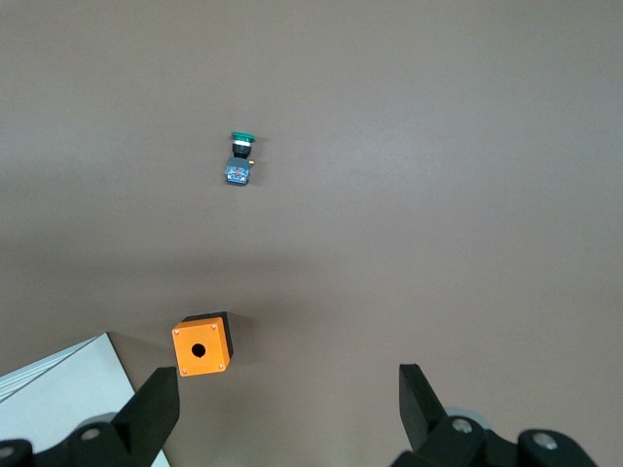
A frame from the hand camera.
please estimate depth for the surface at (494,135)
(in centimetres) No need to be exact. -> roughly 60 centimetres
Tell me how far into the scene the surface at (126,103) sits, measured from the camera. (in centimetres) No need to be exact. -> roughly 61 centimetres
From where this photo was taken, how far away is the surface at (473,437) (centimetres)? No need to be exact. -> roughly 10 centimetres
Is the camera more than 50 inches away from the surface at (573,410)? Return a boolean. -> false
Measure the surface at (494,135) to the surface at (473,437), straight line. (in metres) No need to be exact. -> roughly 0.60 metres
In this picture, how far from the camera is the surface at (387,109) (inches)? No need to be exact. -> roughly 24 inches
